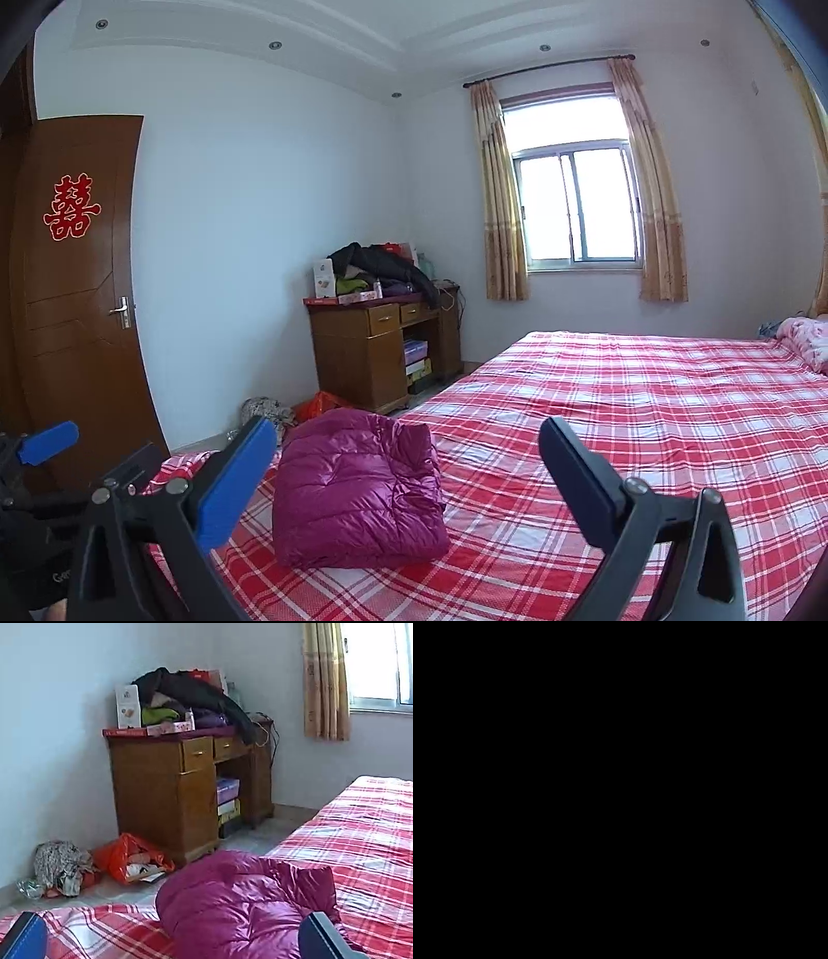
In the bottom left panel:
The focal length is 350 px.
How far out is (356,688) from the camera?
7.537ft

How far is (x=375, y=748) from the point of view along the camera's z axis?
7.225 feet

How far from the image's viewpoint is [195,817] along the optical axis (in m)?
1.971

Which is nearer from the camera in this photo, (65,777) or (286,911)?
(286,911)

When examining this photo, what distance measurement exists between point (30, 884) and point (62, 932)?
54.41 inches

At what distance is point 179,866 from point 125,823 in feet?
1.499

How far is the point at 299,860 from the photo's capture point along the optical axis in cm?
73.0

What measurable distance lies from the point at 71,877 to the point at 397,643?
100.60 inches

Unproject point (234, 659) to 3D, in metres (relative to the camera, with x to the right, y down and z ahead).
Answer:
(0.236, -1.052, 2.666)

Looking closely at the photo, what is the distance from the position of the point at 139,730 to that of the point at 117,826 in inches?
26.93

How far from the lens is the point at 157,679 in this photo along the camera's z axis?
2018mm

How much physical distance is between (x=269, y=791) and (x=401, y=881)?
2.034 m

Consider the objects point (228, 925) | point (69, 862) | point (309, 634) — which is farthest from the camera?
point (309, 634)

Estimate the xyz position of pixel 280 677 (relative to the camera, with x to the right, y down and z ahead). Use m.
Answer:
(0.563, -0.851, 2.488)

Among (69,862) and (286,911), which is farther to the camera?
(69,862)

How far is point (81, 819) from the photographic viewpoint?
197.0 cm

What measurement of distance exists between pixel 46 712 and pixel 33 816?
56.3cm

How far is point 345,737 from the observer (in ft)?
7.391

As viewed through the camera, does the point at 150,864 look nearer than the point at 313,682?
Yes

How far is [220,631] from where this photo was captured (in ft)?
8.790

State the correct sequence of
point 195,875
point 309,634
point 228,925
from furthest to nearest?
1. point 309,634
2. point 195,875
3. point 228,925

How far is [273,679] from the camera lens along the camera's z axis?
99.39 inches

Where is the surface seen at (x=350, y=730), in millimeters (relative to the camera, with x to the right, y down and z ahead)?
(1004, -426, 2281)
